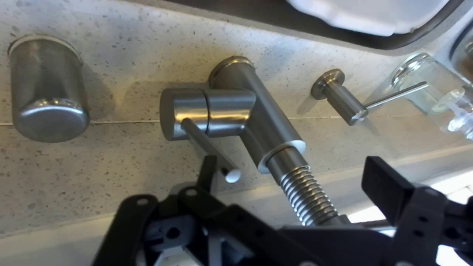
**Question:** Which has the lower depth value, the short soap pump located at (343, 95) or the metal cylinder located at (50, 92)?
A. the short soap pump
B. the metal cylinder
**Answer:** B. the metal cylinder

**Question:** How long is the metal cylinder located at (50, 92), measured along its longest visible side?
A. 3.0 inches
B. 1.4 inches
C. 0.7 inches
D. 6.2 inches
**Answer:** A. 3.0 inches

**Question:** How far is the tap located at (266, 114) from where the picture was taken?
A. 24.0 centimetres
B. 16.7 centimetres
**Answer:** A. 24.0 centimetres

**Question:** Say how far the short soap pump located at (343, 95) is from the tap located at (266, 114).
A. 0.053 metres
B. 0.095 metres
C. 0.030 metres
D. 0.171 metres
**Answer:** D. 0.171 metres

